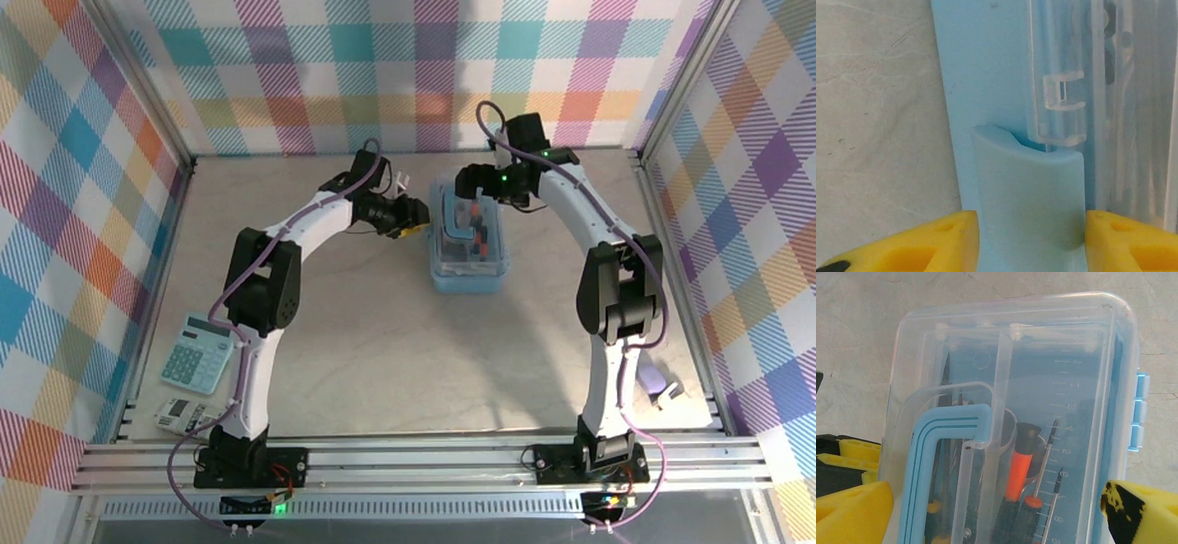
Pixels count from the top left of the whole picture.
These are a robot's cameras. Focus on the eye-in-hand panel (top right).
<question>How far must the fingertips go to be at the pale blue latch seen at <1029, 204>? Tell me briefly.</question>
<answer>The distance from the fingertips to the pale blue latch seen at <1029, 204> is 8mm.</answer>
